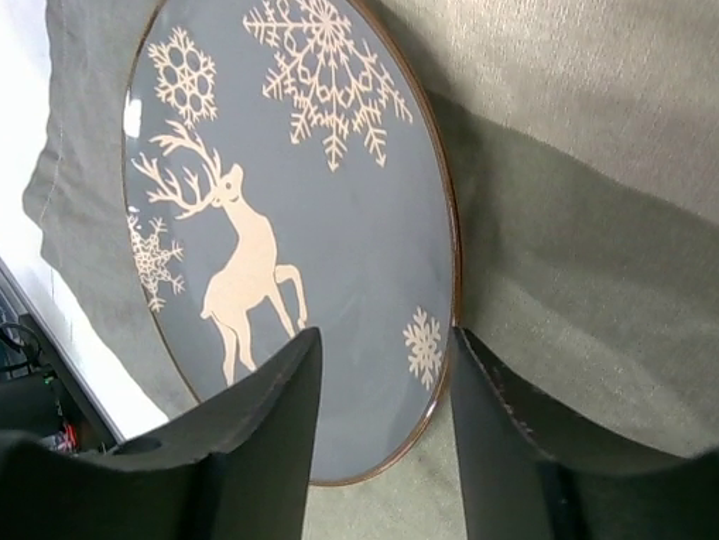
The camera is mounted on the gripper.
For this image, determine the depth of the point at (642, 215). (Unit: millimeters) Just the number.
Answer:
138
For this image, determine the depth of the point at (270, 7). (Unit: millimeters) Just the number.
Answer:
215
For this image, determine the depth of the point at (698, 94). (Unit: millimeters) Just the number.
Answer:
123
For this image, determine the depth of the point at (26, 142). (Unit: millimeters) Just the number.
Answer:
462
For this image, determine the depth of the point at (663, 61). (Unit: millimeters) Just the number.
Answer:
127
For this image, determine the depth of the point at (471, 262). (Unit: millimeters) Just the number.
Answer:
178
